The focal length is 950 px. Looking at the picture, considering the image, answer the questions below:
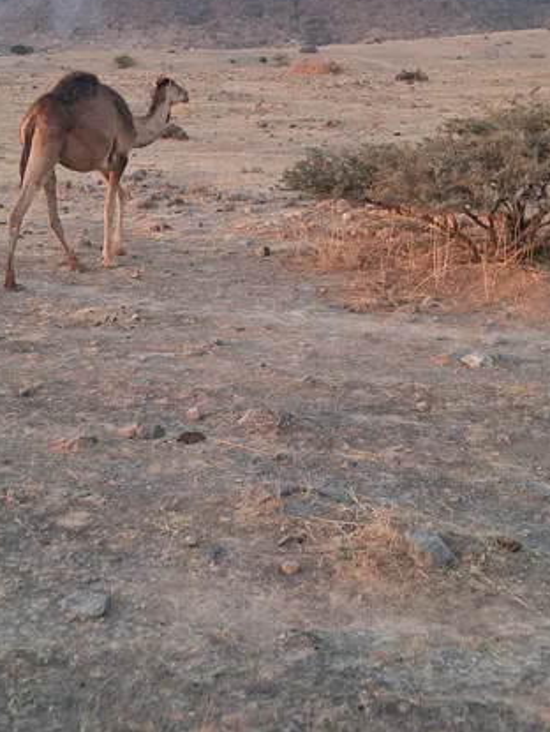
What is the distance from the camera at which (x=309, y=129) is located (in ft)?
64.0

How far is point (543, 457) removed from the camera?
4.94 meters

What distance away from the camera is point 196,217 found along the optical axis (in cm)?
1124

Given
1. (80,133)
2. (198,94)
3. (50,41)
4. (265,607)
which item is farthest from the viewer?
(50,41)

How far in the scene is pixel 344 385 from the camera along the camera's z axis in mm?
5927

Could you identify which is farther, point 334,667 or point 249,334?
point 249,334

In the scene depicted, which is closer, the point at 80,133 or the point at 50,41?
the point at 80,133

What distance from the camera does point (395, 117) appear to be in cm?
2099

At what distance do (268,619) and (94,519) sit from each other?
1056 mm

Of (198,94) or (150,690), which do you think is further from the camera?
(198,94)

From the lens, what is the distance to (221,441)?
5006 millimetres

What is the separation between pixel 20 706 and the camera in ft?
9.76

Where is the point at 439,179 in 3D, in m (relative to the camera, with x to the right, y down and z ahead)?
(1.42, -1.62, 8.22)

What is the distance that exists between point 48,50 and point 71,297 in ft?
200

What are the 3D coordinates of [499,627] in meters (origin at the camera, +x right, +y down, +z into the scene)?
(0.80, 0.93, 3.46)

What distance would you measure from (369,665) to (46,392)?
305 centimetres

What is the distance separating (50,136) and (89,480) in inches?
194

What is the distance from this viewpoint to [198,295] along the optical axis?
8.03m

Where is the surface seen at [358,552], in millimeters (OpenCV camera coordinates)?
(335, 748, 3873)

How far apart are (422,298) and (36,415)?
3765mm

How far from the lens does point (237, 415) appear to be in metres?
5.36

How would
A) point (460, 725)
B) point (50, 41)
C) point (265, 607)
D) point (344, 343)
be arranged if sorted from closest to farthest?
point (460, 725) → point (265, 607) → point (344, 343) → point (50, 41)

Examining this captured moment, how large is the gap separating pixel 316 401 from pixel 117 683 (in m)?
2.76
